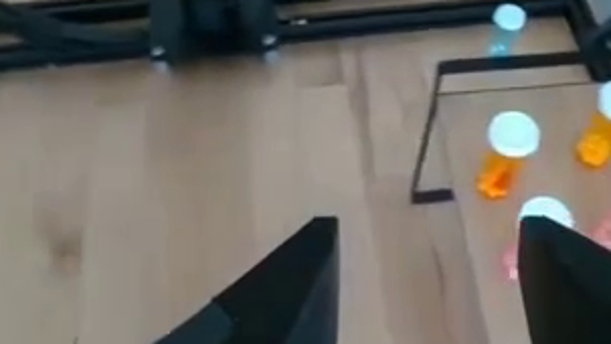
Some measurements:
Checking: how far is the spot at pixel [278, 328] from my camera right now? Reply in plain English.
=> 0.075 meters, roughly.
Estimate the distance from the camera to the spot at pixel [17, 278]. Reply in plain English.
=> The camera is 0.551 meters from the spot at pixel [17, 278].
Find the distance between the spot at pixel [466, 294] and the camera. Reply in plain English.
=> 0.519 meters, roughly.
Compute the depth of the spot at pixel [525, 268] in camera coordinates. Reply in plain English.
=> Approximately 0.100 meters.
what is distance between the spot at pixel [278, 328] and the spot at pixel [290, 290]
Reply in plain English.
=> ~0.008 meters
